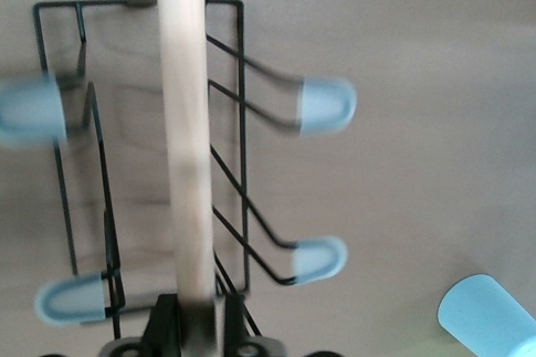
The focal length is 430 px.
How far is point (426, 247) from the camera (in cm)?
41.6
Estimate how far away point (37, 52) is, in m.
0.27
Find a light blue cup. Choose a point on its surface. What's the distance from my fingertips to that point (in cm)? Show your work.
Where the fingertips would meet: at (201, 319), depth ≈ 16.4 cm
Light blue cup: at (480, 313), depth ≈ 41.5 cm
Forward = object depth − fingertip depth = 41.5 − 16.4 = 25.1 cm
Right of the fingertips ≈ 25.6 cm
Down from the fingertips ≈ 9.0 cm
Straight-line distance = √(forward² + right² + down²) = √(25.1² + 25.6² + 9.0²) = 37.0 cm
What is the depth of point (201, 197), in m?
0.14
